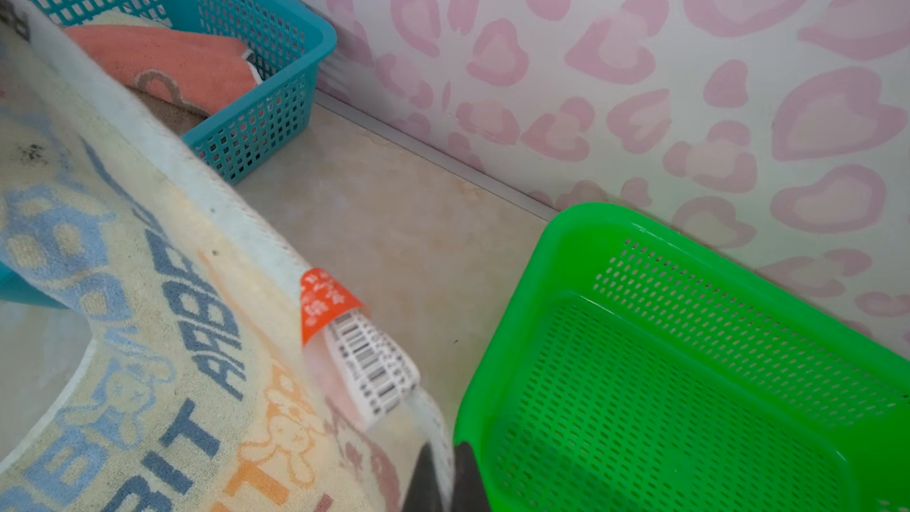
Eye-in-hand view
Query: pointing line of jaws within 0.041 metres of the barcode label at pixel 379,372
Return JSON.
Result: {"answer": true}
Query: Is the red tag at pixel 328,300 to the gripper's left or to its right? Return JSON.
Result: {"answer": "left"}
